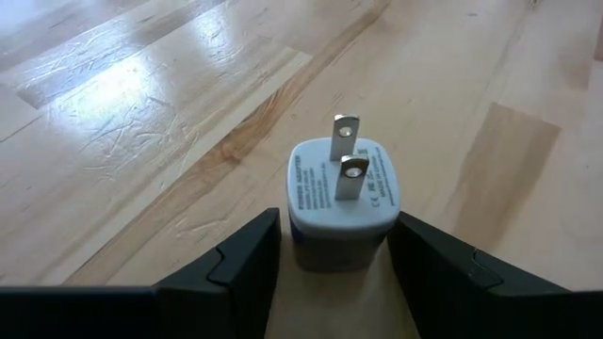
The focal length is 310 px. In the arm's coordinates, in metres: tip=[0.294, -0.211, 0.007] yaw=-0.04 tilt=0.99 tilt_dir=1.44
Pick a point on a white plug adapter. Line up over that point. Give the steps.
White plug adapter: pixel (341, 192)
Going straight down, the gripper lands at: (332, 225)
Error right in the picture ≈ -0.006 m, after correcting for the viewing angle (in raw pixels, the point is right of the landing spot)
Error up in the picture ≈ -0.009 m, after correcting for the viewing angle (in raw pixels, the point is above the landing spot)
Picture right, in the arm's axes = (cos(yaw), sin(yaw)) = (cos(-0.04), sin(-0.04)) = (0.999, -0.040)
Picture up, in the arm's axes = (-sin(yaw), cos(yaw)) = (0.040, 0.999)
Move = error right × picture right + error up × picture up = -0.006 × (0.999, -0.040) + (-0.009) × (0.040, 0.999) = (-0.006, -0.009) m
Target = tip + move = (0.294, -0.211) + (-0.006, -0.009) = (0.288, -0.220) m
Distance to move = √((-0.006)² + (-0.009)²) = 0.011 m
Lined up before moving (within 0.02 m)? 0.011 < 0.02, so yes
